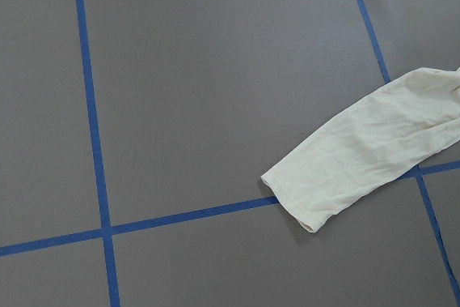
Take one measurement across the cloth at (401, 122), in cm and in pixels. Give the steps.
Physical span ≈ 11.3 cm
Edge pixels: (380, 88), (424, 158)
Span in pixels = √((424 - 380)² + (158 - 88)²) = 83 px
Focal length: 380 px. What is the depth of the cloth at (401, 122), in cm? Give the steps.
Depth = focal length × physical span / span in pixels = 380 × 11.3 / 83 = 51.7 cm
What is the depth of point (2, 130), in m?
0.436
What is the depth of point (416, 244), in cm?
47.5
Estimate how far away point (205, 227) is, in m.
0.442
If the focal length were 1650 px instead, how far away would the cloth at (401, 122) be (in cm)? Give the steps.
Depth = focal length × physical span / span in pixels = 1650 × 11.3 / 83 = 224.6 cm
